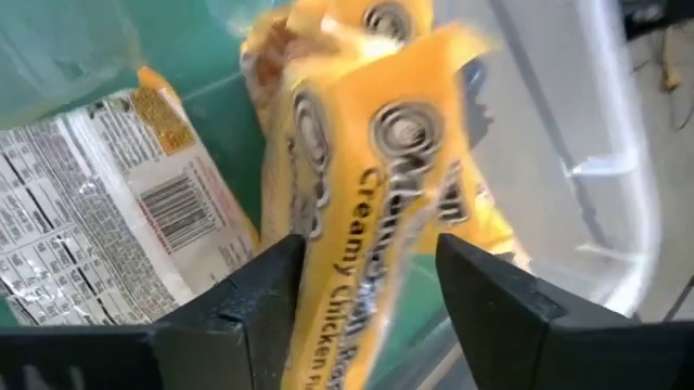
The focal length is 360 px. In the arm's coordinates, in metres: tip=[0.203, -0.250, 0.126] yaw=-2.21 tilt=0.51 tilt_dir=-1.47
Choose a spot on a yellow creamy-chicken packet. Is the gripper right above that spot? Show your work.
Yellow creamy-chicken packet: at (374, 206)
Spot straight below the gripper: (285, 219)
Gap right in the image ≈ -0.011 m (as if seen from straight overhead; perspective puts the point's pixel right of the landing spot)
Gap up in the image ≈ 0.017 m
Image right, in the arm's axes = (cos(yaw), sin(yaw)) = (cos(-2.21), sin(-2.21)) = (-0.597, -0.803)
Image up, in the arm's axes = (-sin(yaw), cos(yaw)) = (0.803, -0.597)
Move = gap right * image right + gap up * image up = -0.011 * (-0.597, -0.803) + 0.017 * (0.803, -0.597) = (0.020, -0.001) m
Target = tip + move = (0.203, -0.250) + (0.020, -0.001) = (0.223, -0.251) m
Distance to move = sqrt(0.020^2 + (-0.001)^2) = 0.02002 m
Lined up (within 0.02 m)? 0.02002 >= 0.02, so no
